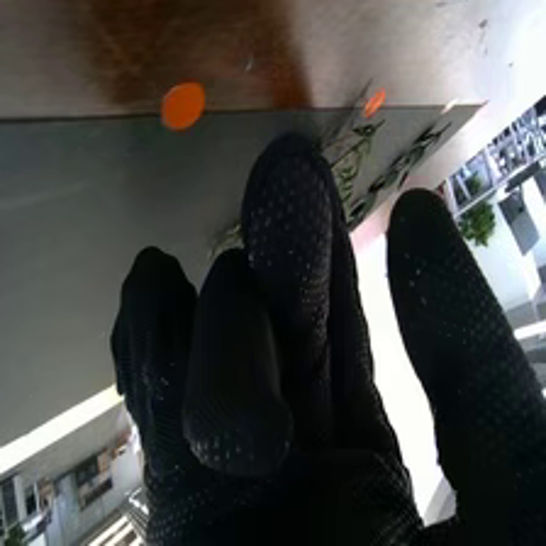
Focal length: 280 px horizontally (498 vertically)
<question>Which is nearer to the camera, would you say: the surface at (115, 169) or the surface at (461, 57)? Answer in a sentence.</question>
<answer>Weighing the surface at (115, 169) against the surface at (461, 57) for camera distance, the nearer is the surface at (115, 169).</answer>
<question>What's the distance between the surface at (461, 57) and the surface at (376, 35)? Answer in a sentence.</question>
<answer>Measured point to point, the surface at (461, 57) and the surface at (376, 35) are 8.5 cm apart.</answer>
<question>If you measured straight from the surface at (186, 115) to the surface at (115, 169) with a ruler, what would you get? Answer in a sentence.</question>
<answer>The Euclidean distance from the surface at (186, 115) to the surface at (115, 169) measures 2.4 cm.</answer>
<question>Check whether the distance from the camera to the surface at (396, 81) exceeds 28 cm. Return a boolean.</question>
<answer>false</answer>
